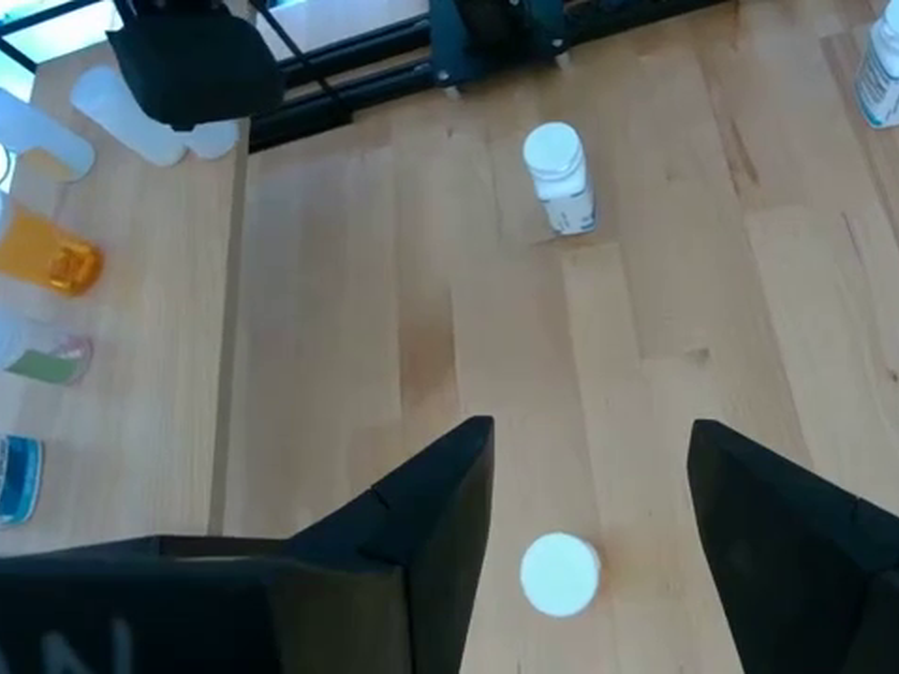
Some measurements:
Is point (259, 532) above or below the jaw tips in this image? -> below
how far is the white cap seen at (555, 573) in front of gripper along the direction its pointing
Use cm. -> 18.1
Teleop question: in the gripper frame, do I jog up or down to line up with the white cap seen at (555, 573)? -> down
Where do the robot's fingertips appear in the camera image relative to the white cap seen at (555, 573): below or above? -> above
